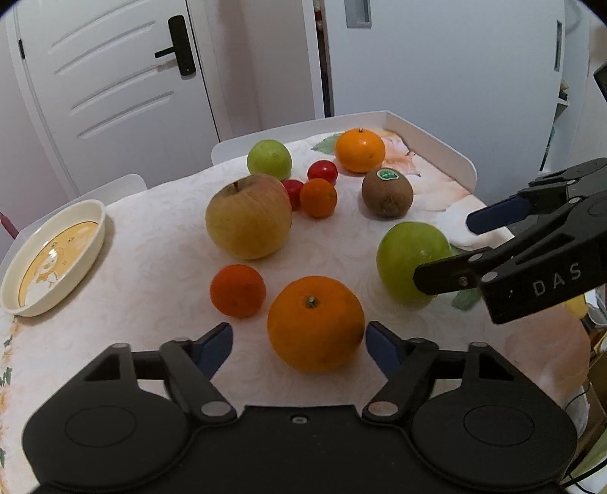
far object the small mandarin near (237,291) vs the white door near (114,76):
The white door
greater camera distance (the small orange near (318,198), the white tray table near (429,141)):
The white tray table
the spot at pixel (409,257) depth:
16.9 centimetres
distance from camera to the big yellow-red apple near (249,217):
20.2 centimetres
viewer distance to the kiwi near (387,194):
23.9 centimetres
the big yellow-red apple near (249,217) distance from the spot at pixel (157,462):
17.8 centimetres
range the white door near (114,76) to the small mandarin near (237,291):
119.8 centimetres
